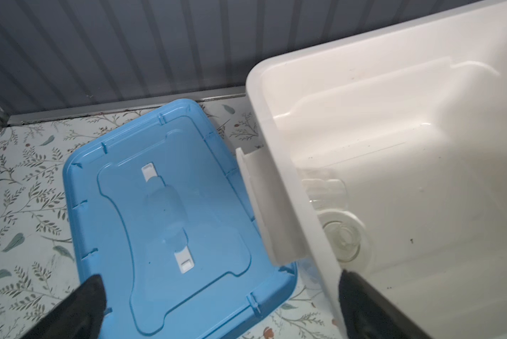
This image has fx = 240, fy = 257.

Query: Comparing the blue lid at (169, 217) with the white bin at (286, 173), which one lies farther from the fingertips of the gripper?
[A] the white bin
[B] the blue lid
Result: [B] the blue lid
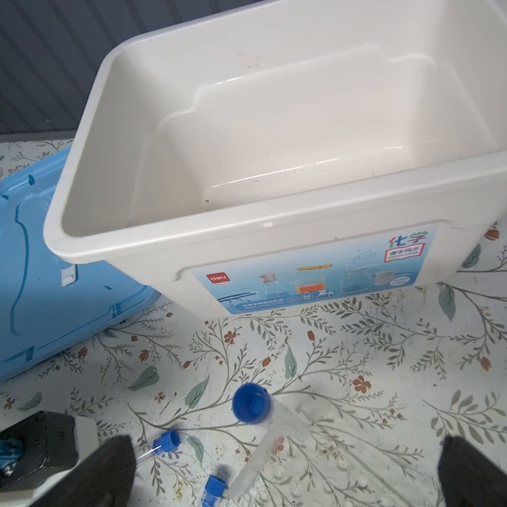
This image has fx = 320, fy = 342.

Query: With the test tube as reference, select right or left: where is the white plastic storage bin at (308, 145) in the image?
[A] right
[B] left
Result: [A] right
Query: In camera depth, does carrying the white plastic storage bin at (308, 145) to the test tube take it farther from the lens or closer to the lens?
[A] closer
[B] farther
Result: [A] closer
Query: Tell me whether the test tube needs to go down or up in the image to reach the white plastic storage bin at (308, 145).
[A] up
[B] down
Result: [A] up
